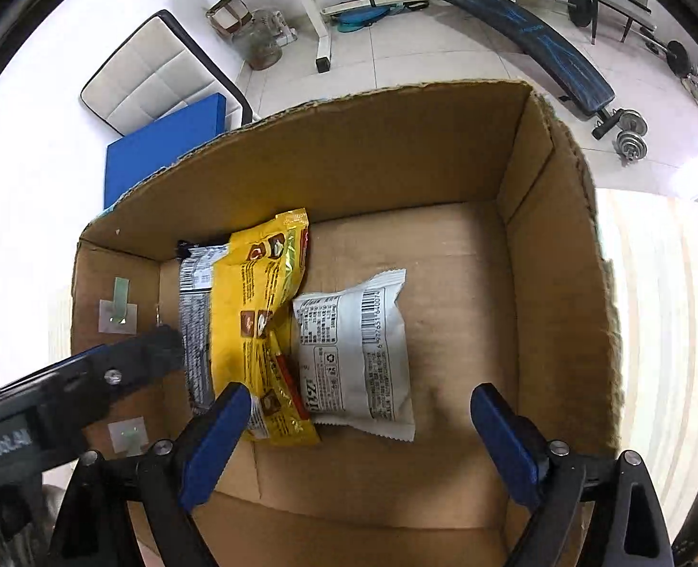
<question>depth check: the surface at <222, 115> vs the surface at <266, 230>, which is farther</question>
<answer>the surface at <222, 115></answer>
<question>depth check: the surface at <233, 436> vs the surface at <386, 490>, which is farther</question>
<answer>the surface at <386, 490></answer>
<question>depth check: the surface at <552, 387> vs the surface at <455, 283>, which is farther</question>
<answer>the surface at <455, 283></answer>
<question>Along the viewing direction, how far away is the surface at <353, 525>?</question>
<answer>164 millimetres</answer>
